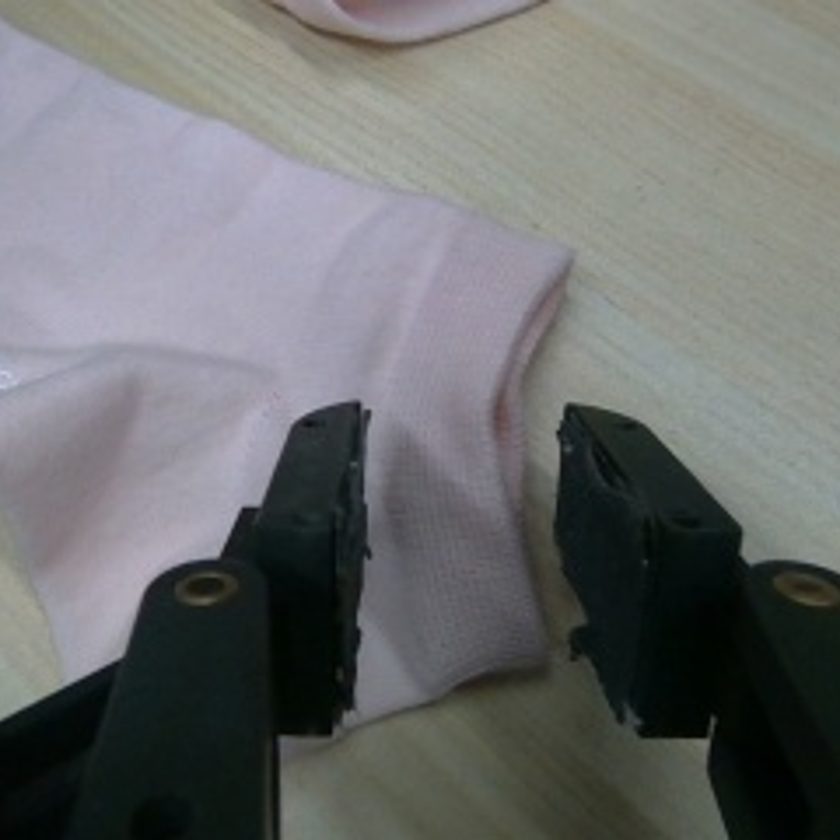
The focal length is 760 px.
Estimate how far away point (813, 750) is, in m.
0.052
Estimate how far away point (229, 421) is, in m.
0.104
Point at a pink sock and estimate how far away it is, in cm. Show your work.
Position in the image: (40, 274)
Opposite edges: (42, 595), (233, 132)
Size in the image = sqrt((233 - 42)^2 + (595 - 132)^2) = 501 px
Real size: about 8.7 cm
Distance from the camera = focal length * real size / size in the image = 760 * 8.7 / 501 = 13.2 cm
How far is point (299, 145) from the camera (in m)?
0.139
